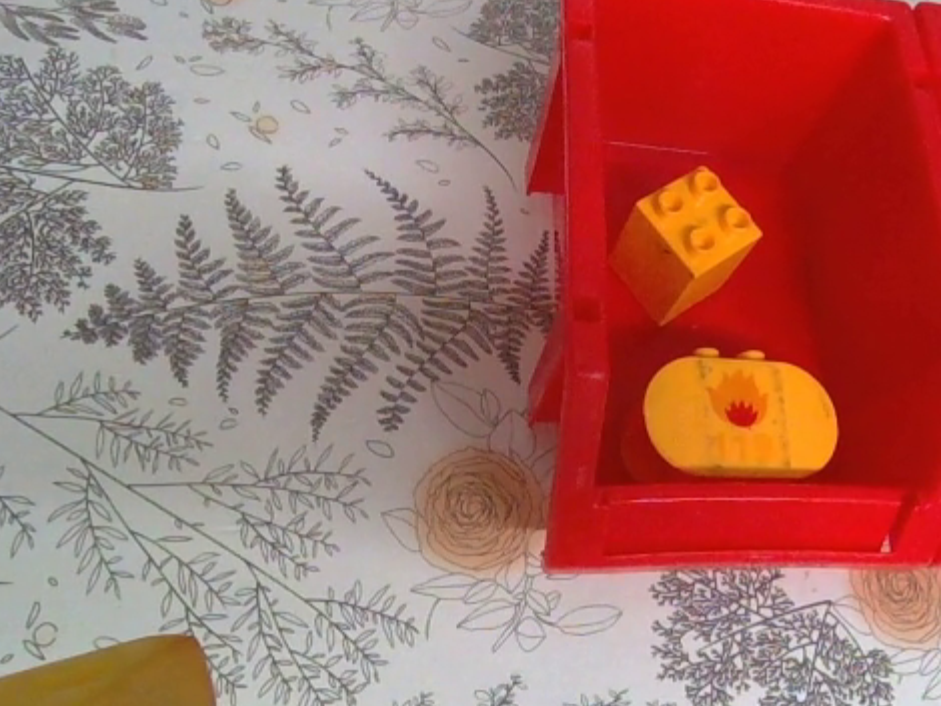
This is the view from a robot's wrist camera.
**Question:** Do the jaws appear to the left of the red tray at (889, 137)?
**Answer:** Yes

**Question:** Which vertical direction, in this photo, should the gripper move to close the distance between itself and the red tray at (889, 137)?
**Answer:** Up

